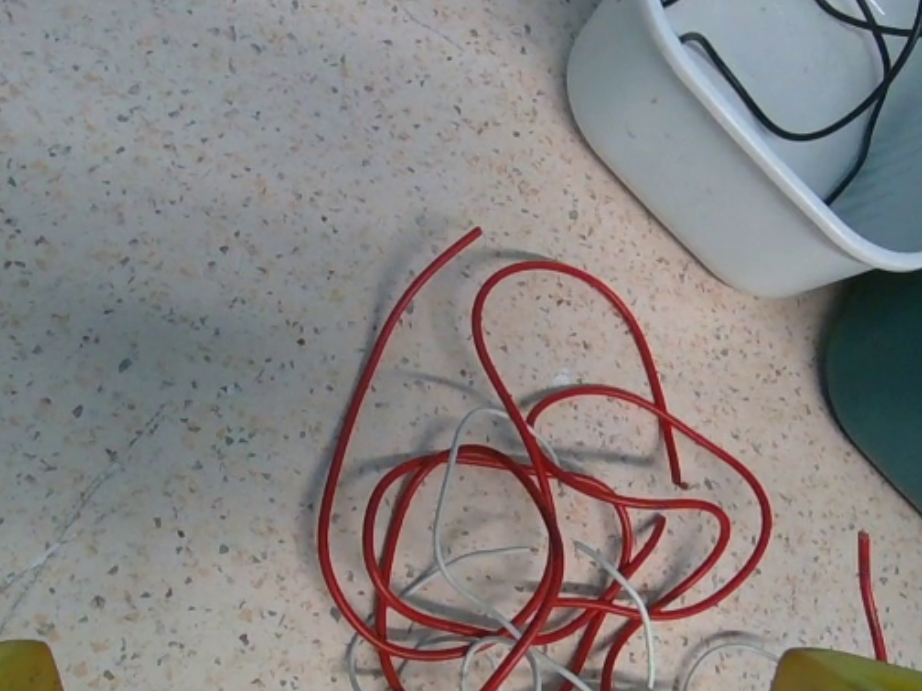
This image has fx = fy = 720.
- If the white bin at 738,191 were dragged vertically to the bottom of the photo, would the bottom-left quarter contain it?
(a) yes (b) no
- b
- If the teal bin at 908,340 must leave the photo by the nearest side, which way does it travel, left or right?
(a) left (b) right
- b
